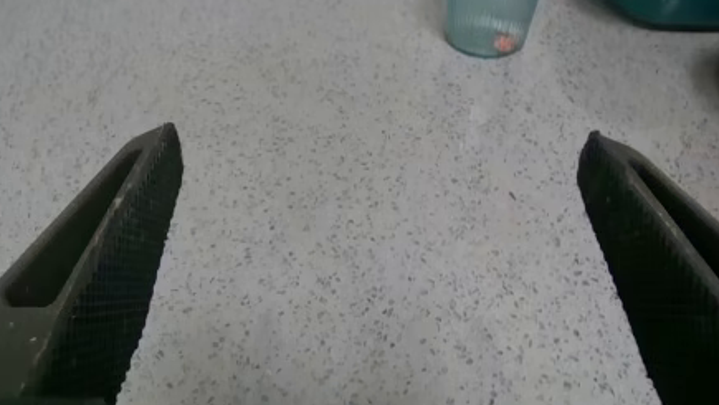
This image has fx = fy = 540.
Question: From the camera, how far is the point at column 478, row 329?
[A] 0.559 meters
[B] 0.293 meters
Answer: [B] 0.293 meters

Question: Let me know the depth of the point at column 399, row 344.
[A] 0.167 meters
[B] 0.287 meters
Answer: [B] 0.287 meters

Question: Checking: how far is the point at column 48, row 55 from my camera right now?
[A] 1.257 meters
[B] 0.467 meters
[C] 2.062 meters
[D] 0.766 meters
Answer: [B] 0.467 meters

